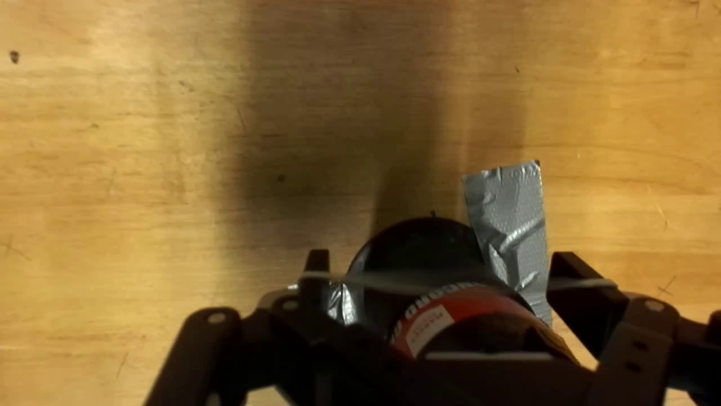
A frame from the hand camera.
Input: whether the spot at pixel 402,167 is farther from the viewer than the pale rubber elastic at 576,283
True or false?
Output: true
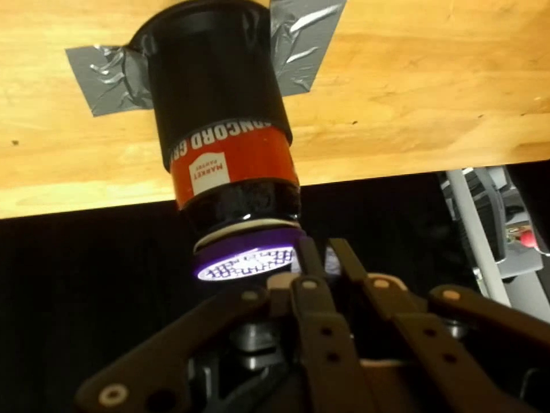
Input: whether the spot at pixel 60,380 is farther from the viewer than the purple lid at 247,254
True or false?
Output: true
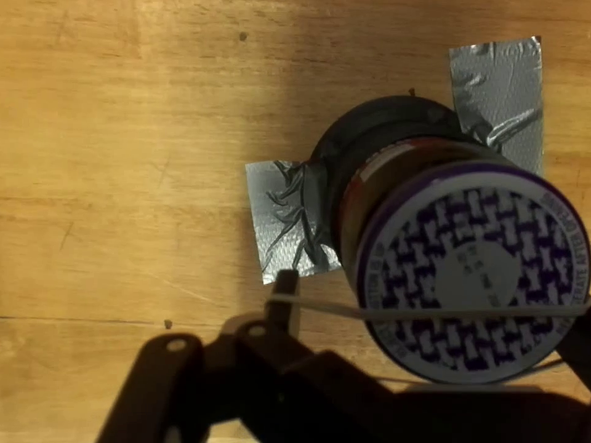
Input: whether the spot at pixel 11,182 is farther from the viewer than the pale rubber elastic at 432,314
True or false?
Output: true
